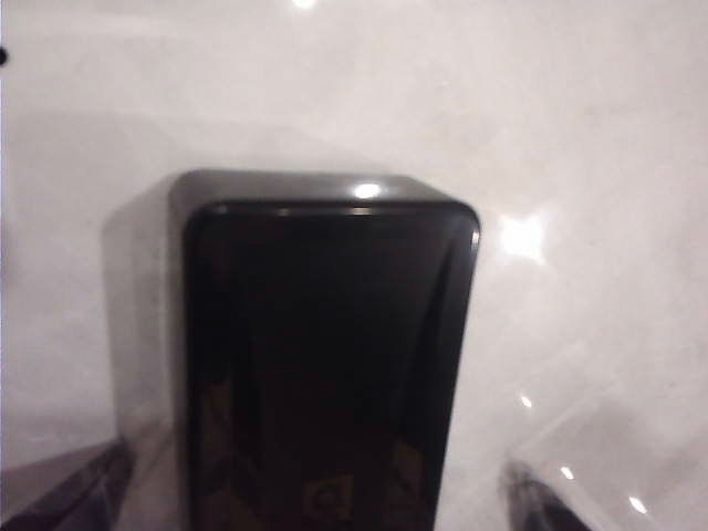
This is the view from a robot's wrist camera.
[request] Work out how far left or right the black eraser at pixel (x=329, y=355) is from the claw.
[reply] Right: 0.3 cm.
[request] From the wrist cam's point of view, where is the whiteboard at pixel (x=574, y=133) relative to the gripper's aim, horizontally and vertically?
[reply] Right: 5.9 cm / up: 4.9 cm.
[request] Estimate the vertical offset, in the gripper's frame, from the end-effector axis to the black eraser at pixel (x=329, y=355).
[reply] Up: 2.3 cm.
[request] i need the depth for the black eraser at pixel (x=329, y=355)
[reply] 8.8 cm.
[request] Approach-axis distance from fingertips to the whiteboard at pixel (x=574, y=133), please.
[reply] 5.6 cm.
